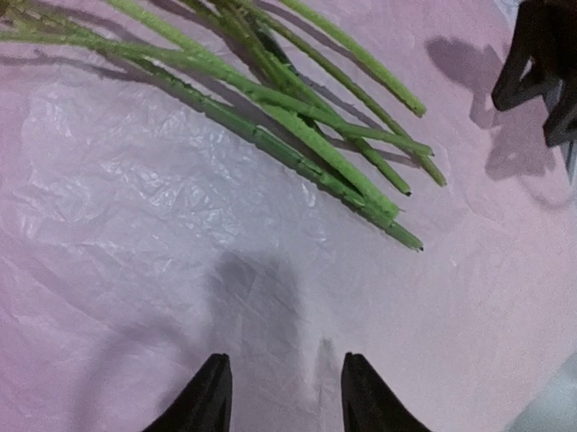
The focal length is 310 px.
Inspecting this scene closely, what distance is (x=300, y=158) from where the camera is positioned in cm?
12.9

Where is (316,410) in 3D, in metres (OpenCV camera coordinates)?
(0.015, 0.095, 0.125)

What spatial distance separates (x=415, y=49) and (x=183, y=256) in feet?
0.606

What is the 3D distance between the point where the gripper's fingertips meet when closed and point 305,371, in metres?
0.039

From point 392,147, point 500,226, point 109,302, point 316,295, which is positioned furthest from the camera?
point 500,226

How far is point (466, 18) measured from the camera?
7.88 inches

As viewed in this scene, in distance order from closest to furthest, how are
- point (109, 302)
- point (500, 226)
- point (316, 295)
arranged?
point (109, 302) < point (316, 295) < point (500, 226)

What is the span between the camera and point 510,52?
0.136m

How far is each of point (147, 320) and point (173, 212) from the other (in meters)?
0.046

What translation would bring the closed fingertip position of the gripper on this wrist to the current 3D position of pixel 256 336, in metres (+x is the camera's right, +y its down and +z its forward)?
(-0.013, 0.001, 0.029)

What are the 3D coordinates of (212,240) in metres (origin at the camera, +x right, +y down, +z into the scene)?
(-0.030, 0.012, 0.122)

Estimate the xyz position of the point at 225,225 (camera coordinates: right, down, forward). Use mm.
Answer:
(-25, 6, 125)

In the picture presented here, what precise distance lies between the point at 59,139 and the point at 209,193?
73 millimetres

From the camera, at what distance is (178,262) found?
117 millimetres

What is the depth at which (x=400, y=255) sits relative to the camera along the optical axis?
0.147 meters

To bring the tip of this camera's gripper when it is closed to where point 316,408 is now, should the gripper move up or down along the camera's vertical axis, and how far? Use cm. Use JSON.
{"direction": "down", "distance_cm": 4.1}

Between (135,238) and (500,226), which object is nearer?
(135,238)

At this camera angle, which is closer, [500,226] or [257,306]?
[257,306]

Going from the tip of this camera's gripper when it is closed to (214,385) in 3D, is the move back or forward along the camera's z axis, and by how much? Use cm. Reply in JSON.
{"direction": "back", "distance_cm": 2.0}

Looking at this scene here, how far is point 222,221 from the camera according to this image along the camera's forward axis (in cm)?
12.4

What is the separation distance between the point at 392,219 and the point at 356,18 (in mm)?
124

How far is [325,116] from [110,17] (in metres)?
0.121

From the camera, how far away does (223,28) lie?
12.8 centimetres

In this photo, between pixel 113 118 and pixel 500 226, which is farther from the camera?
pixel 500 226

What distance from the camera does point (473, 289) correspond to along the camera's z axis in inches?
6.28

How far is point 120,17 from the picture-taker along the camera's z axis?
0.389 feet

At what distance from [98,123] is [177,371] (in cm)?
11.0
